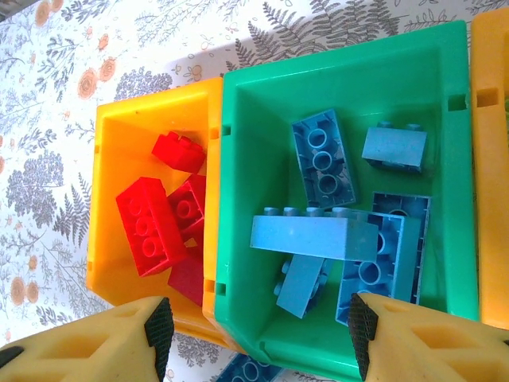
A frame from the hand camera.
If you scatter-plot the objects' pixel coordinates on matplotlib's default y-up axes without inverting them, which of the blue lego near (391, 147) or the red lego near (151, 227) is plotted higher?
the red lego

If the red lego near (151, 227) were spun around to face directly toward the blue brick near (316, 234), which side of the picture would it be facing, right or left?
right

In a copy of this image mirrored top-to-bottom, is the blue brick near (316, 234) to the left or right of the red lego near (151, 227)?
right

